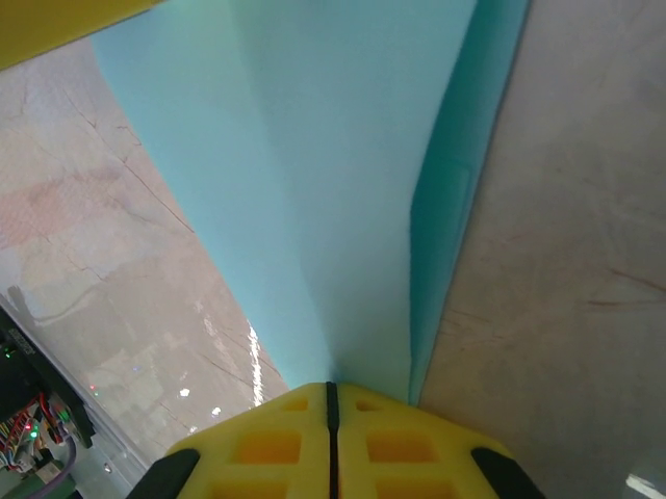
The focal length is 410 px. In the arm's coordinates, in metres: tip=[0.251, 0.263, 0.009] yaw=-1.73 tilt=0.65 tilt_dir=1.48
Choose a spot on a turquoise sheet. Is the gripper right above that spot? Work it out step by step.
Turquoise sheet: pixel (283, 116)
Where the gripper would land: (340, 398)
Offset right in the image ≈ -0.011 m
Offset up in the image ≈ 0.062 m
Image right, in the arm's axes = (cos(yaw), sin(yaw)) = (cos(-1.73), sin(-1.73)) = (-0.159, -0.987)
Image up, in the arm's axes = (-sin(yaw), cos(yaw)) = (0.987, -0.159)
Move = offset right × image right + offset up × image up = -0.011 × (-0.159, -0.987) + 0.062 × (0.987, -0.159) = (0.063, 0.001) m
New position = tip + move = (0.251, 0.263) + (0.063, 0.001) = (0.314, 0.264) m
Distance to move = √(0.063² + 0.001²) = 0.063 m
Lined up (within 0.02 m)? 0.063 ≥ 0.02, so no
